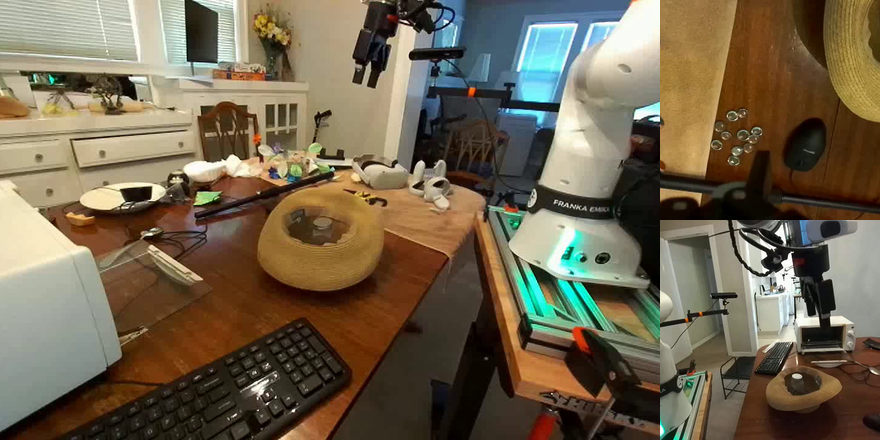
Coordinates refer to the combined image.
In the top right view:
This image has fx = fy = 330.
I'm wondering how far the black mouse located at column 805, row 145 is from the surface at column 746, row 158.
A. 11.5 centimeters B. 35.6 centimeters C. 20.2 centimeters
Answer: A. 11.5 centimeters
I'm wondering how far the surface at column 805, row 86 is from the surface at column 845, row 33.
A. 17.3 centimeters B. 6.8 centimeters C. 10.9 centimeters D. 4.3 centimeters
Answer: A. 17.3 centimeters
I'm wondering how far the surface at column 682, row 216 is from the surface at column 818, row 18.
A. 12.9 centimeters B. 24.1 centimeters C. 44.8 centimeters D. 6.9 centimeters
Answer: C. 44.8 centimeters
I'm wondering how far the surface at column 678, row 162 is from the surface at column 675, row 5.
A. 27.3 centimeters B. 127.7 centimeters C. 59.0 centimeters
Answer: A. 27.3 centimeters
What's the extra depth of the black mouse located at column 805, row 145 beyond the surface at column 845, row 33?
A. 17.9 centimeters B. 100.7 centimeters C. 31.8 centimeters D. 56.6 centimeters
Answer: A. 17.9 centimeters
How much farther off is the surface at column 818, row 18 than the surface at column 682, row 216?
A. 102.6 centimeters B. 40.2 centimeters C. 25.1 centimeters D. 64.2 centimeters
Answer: B. 40.2 centimeters
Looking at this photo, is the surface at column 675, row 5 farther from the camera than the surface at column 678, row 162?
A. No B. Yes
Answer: A. No
